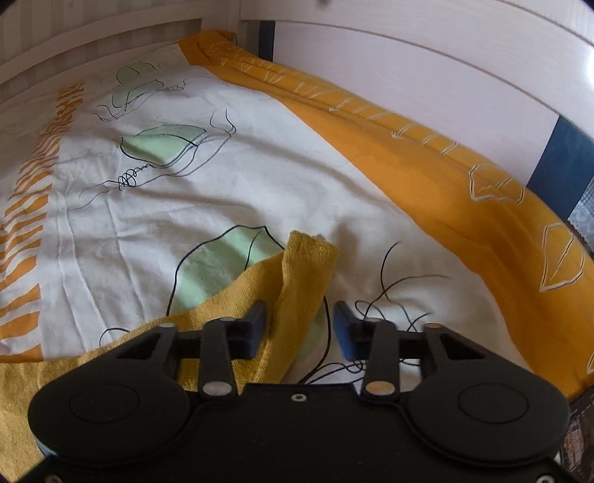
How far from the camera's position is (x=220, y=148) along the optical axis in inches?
10.97

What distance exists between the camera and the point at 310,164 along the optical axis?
26.7cm

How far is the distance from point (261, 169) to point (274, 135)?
67mm

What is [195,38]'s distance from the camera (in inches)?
24.90

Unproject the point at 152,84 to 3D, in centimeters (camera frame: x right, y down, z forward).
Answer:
(-31.2, -33.5, 44.8)

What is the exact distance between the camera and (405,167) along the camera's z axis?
0.24 meters

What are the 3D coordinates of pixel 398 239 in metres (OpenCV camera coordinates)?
(0.078, -0.004, 0.212)

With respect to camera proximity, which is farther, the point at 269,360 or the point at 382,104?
the point at 382,104

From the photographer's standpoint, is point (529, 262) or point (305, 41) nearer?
point (529, 262)

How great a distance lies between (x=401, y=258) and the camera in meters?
0.20

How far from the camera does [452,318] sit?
16.8cm

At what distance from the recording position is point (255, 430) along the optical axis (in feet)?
0.15

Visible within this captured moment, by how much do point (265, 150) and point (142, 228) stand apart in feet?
0.48

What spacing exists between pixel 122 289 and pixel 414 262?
21.7cm

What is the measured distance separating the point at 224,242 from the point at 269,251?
35mm

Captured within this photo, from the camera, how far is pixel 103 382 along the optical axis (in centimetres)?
4.9

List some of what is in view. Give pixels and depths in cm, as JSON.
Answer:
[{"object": "sleeve cuff", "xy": [308, 260], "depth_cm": 16.9}]

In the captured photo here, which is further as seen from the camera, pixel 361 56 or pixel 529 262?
pixel 361 56
